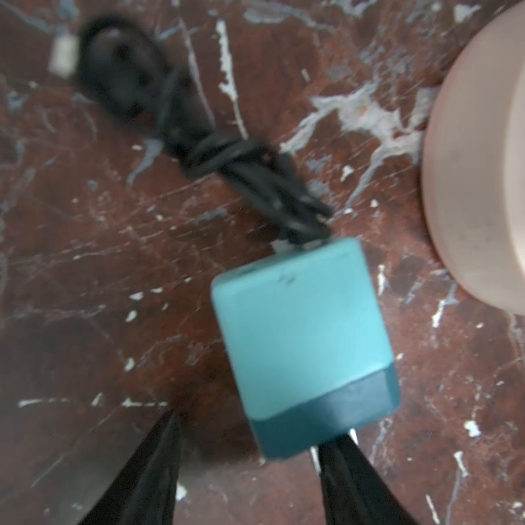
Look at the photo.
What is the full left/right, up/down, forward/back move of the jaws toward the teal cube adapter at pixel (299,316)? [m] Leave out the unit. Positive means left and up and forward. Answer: -0.012, 0.044, -0.004
